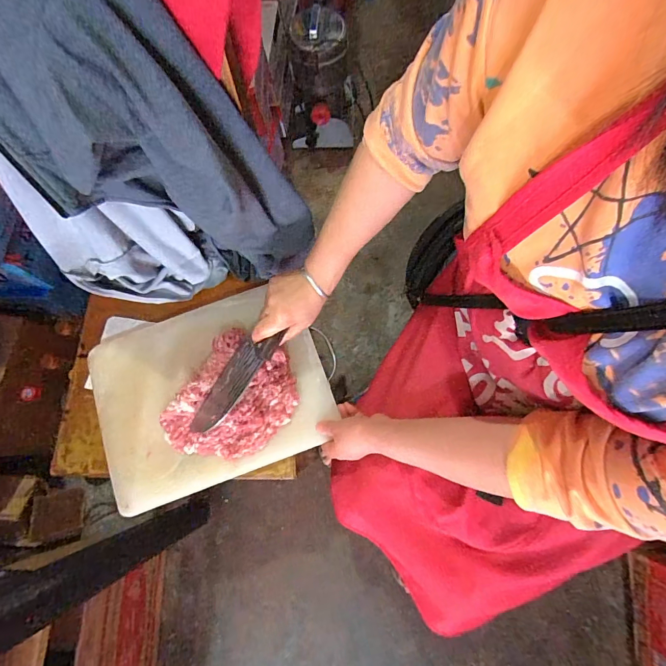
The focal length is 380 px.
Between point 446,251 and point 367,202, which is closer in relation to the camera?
point 367,202

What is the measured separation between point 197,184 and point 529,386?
1.318ft

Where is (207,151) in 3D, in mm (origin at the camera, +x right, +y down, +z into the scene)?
(-119, -173, 364)

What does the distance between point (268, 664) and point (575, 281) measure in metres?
1.014

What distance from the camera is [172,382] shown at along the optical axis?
1.999ft

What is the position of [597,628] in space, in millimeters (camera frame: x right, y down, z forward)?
(564, 631, 819)

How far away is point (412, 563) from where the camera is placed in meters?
0.527

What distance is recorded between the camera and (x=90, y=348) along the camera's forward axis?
2.112ft

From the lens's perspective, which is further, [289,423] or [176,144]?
[289,423]

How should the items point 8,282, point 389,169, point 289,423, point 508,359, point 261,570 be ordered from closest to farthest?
point 508,359 < point 389,169 < point 289,423 < point 8,282 < point 261,570

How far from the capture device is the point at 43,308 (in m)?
0.825

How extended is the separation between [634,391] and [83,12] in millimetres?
458

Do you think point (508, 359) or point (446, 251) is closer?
point (508, 359)

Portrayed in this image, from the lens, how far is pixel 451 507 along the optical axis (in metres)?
0.466

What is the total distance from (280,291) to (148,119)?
0.779 feet

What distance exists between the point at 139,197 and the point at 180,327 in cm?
23.9

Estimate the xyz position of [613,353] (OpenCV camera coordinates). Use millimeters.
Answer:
(175, 13, 240)

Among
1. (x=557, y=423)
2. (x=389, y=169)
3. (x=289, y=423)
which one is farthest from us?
(x=289, y=423)

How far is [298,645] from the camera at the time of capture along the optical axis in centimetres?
85.9

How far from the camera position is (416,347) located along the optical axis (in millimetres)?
531

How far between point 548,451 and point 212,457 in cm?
44.4

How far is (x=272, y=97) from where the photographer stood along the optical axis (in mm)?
952

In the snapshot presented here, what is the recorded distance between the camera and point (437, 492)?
47.2 centimetres
